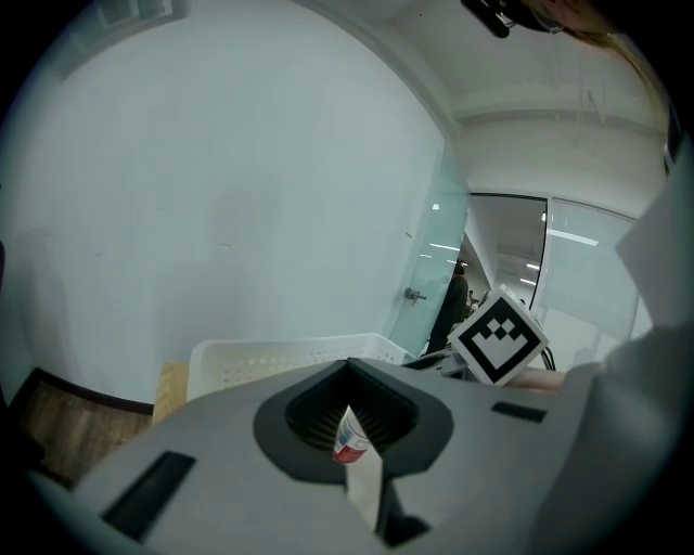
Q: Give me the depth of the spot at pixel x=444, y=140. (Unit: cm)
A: 114.7
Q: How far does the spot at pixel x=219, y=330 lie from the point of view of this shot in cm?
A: 57.9
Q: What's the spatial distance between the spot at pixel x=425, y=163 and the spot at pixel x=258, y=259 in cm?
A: 135.5
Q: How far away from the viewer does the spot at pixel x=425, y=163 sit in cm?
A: 106.2
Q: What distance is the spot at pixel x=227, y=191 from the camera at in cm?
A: 47.7
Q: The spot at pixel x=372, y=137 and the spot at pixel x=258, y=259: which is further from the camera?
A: spot at pixel x=372, y=137
